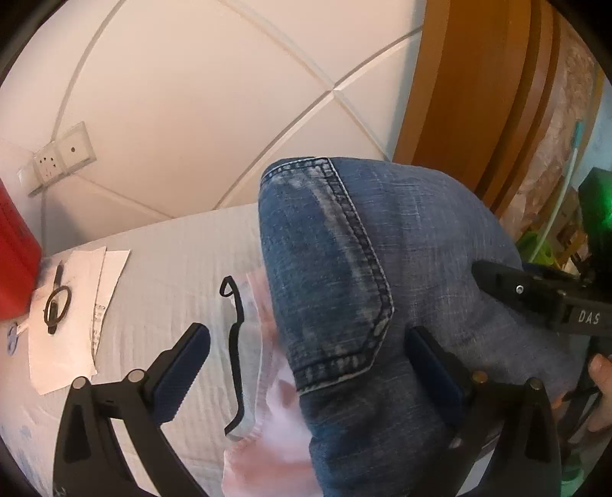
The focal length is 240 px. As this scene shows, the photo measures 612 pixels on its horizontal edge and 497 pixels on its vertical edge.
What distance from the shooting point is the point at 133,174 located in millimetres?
299

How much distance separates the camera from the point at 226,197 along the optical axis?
1.283 feet

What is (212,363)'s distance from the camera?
0.189m

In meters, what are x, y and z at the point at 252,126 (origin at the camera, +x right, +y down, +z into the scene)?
(-0.077, -0.195, 0.302)

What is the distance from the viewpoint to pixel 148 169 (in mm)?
303

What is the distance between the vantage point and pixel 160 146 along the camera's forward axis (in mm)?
281

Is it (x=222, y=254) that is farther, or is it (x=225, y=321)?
(x=222, y=254)

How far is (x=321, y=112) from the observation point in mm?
307

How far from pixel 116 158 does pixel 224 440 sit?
1.349ft

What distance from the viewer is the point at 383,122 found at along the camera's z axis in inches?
13.09

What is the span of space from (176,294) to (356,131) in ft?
1.161

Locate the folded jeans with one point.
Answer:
(367,306)

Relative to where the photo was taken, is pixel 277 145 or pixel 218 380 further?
pixel 277 145

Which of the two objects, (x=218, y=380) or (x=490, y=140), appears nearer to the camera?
(x=218, y=380)

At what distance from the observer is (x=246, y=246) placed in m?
0.276

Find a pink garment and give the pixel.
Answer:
(268, 432)

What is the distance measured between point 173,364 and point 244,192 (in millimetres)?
364

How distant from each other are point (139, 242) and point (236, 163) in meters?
0.193

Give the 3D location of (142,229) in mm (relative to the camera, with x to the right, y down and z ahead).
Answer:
(-242, -44, 291)

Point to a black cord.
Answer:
(235, 344)

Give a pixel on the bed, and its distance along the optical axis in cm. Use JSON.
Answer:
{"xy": [172, 249], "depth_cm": 26.9}
